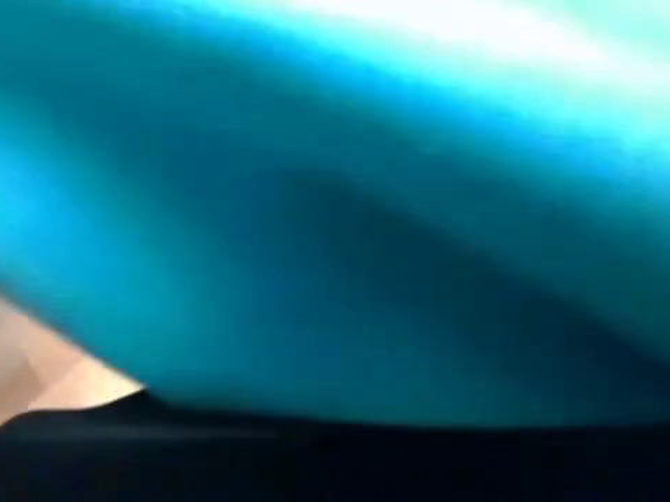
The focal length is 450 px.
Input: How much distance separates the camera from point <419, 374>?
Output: About 5.9 centimeters
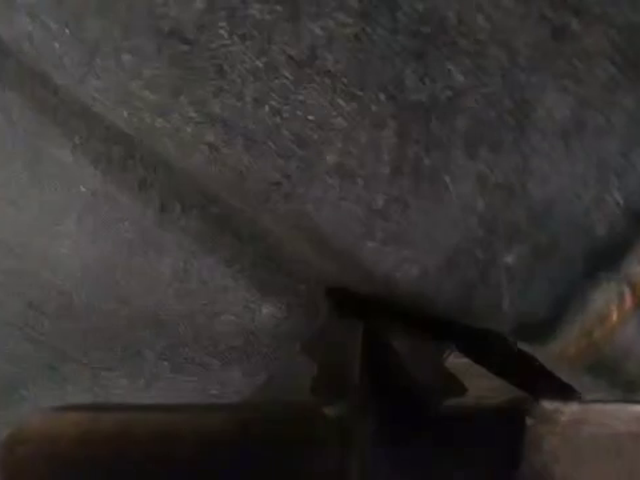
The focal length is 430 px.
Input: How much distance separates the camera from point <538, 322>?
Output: About 9.7 centimeters
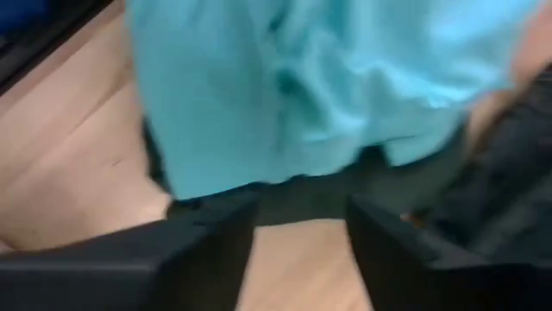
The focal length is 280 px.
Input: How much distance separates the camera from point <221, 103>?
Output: About 19.9 centimeters
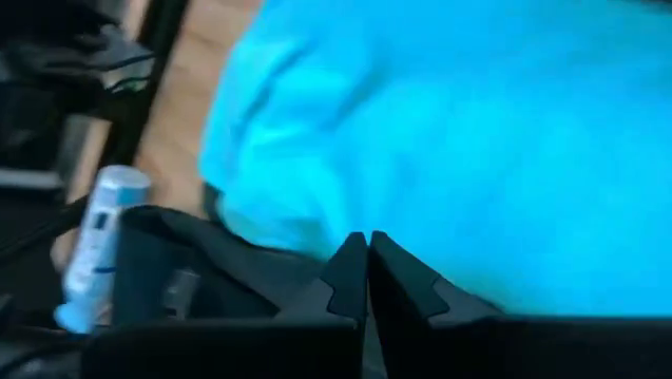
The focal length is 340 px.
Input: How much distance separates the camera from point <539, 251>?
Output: About 19.4 centimeters
